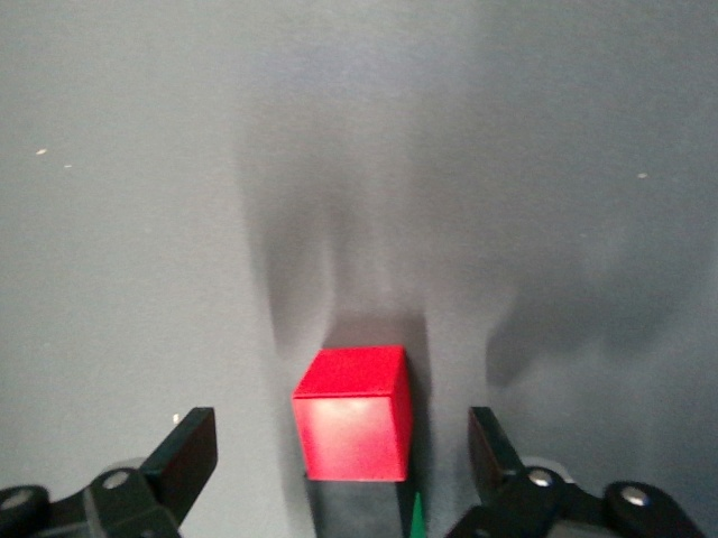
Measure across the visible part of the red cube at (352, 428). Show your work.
Actual size ≈ 4.8 cm
Endpoints: (352, 348), (352, 481)
Apparent size = 481 - 348 = 133 px
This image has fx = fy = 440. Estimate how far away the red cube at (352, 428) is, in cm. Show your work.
Depth = focal length * actual size / apparent size = 440 * 4.8 / 133 = 15.9 cm
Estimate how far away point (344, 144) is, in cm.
15.8
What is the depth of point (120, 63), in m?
0.167
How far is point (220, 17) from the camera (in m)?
0.156
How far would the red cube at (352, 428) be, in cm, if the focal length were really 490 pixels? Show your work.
Depth = focal length * actual size / apparent size = 490 * 4.8 / 133 = 17.7 cm
